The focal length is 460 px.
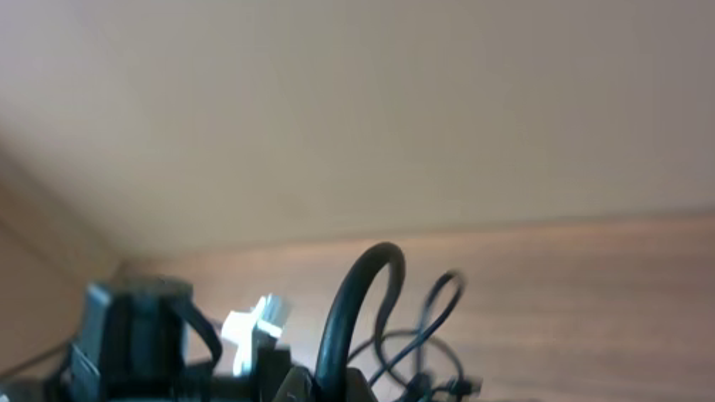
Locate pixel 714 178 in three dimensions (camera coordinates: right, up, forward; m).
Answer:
(0.390, 0.024, 0.528)

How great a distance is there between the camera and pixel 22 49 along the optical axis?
626mm

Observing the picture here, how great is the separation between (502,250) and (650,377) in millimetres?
226

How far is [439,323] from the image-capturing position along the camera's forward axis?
60.2 centimetres

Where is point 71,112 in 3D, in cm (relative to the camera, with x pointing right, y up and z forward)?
(-45.5, 14.1, 70.8)

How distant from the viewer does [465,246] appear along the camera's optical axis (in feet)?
2.21

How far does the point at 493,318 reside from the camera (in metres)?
0.58

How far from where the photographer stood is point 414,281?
2.180ft

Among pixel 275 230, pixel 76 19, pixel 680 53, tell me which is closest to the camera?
pixel 680 53

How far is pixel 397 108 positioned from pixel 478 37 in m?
0.12

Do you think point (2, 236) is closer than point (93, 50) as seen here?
No

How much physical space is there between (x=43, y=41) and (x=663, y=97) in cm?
75.0

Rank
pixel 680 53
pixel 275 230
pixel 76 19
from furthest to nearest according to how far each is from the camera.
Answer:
pixel 275 230, pixel 76 19, pixel 680 53

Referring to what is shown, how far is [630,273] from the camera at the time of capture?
1.796 ft

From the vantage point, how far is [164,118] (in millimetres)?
667

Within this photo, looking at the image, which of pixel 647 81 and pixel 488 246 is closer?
pixel 647 81

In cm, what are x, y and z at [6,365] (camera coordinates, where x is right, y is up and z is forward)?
(-66.8, -31.4, 81.6)

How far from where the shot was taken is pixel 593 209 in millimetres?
605

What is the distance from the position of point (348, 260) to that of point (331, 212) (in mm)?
84

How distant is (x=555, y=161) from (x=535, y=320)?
0.19m

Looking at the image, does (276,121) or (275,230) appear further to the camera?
(275,230)

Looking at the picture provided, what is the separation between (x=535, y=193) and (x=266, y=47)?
1.249 feet

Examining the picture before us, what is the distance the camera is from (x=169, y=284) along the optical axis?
0.33 meters
